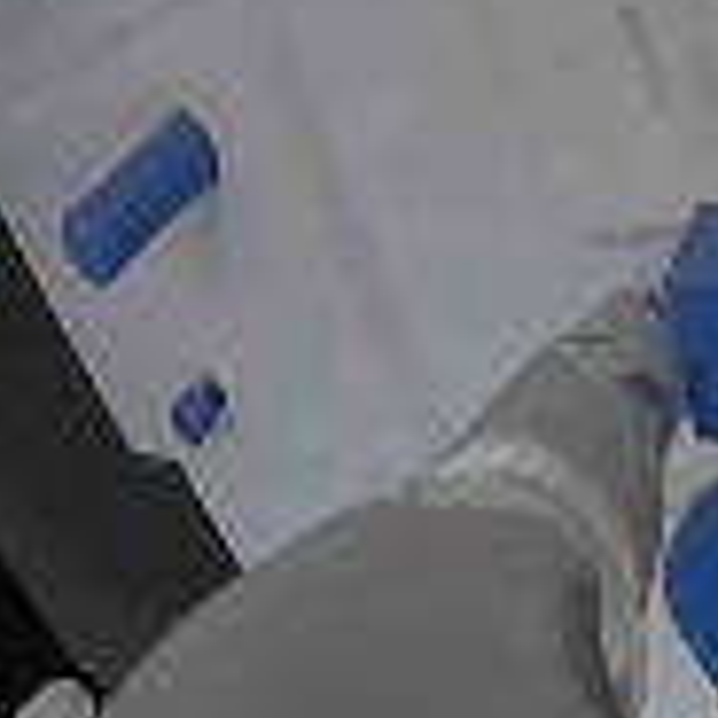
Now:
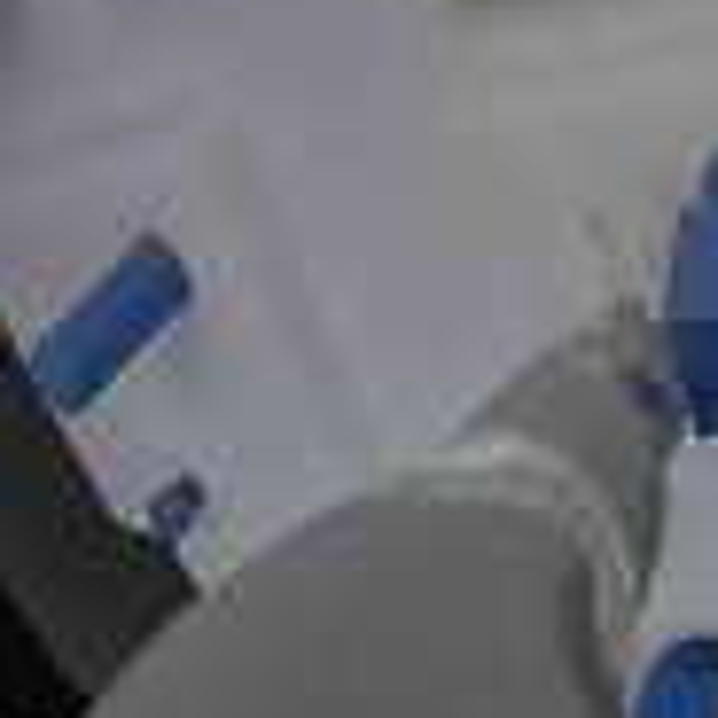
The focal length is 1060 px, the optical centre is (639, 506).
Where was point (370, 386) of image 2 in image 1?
[399, 249]
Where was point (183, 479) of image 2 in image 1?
[205, 383]
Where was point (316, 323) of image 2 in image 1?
[345, 188]
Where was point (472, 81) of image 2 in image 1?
out of view
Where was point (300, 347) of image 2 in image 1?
[329, 210]
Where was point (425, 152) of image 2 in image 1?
out of view
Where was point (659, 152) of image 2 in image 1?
out of view
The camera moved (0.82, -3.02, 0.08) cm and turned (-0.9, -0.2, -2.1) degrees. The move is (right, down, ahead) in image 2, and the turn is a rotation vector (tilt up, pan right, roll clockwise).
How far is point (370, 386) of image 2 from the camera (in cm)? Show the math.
Same point in image 1: (399, 249)
Lens distortion: too large to triangulate
Depth ≈ 22.9 cm
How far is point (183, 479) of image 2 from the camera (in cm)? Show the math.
Same point in image 1: (205, 383)
Lens distortion: too large to triangulate
Depth ≈ 27.1 cm
